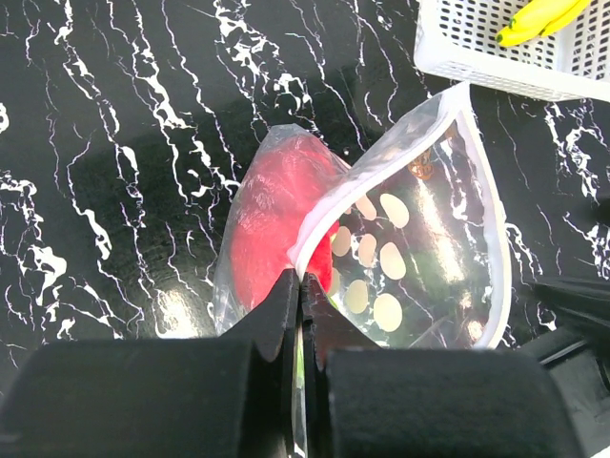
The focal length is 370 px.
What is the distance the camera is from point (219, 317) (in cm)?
38.4

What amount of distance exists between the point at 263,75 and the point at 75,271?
27.8cm

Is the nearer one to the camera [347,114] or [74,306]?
[74,306]

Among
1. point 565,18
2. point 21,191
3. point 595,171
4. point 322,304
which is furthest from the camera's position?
point 595,171

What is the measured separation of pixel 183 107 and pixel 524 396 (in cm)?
40.9

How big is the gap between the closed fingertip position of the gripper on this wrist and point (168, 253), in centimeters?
26.9

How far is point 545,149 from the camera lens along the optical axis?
1.490 ft

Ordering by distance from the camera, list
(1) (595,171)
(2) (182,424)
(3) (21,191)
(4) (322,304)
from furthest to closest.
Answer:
(1) (595,171), (3) (21,191), (4) (322,304), (2) (182,424)

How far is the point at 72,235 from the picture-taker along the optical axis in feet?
1.197

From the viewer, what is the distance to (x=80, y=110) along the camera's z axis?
370 millimetres

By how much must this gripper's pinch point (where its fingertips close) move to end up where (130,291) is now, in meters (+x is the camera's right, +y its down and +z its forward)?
(-0.175, 0.040, 0.223)

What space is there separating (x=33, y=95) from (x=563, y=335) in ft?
2.129

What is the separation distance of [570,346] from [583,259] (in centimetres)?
11.0

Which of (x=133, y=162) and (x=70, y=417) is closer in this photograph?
(x=70, y=417)

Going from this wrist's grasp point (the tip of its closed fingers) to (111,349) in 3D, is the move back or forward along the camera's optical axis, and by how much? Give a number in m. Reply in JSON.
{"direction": "back", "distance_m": 0.115}

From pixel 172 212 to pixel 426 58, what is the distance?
0.309 meters

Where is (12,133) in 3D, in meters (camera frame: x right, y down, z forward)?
(-0.287, -0.097, 0.359)

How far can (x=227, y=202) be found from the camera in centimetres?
39.0

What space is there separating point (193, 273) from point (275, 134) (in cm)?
16.9

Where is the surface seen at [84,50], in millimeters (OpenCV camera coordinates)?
(-225, -184, 372)

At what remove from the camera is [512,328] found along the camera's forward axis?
440 millimetres

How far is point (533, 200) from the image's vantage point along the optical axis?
17.69 inches

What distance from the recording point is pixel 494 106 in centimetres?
44.4

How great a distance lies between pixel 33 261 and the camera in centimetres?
35.8

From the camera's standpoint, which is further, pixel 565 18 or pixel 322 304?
pixel 565 18

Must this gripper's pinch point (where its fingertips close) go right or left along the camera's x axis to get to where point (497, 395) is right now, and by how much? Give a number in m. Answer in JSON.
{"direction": "right", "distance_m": 0.019}

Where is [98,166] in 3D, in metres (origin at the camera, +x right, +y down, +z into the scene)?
(-0.209, -0.066, 0.371)
